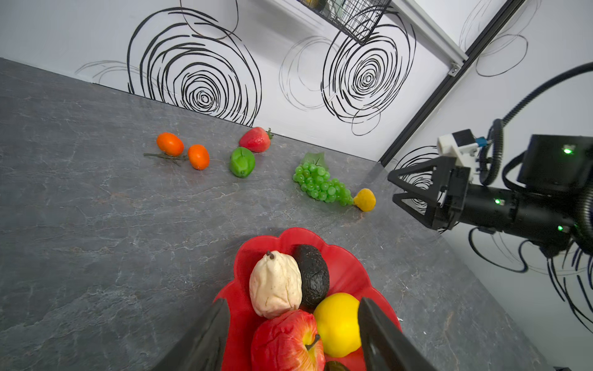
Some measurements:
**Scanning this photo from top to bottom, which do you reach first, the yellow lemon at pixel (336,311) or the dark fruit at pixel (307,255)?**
the dark fruit

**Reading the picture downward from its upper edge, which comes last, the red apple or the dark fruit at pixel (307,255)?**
the red apple

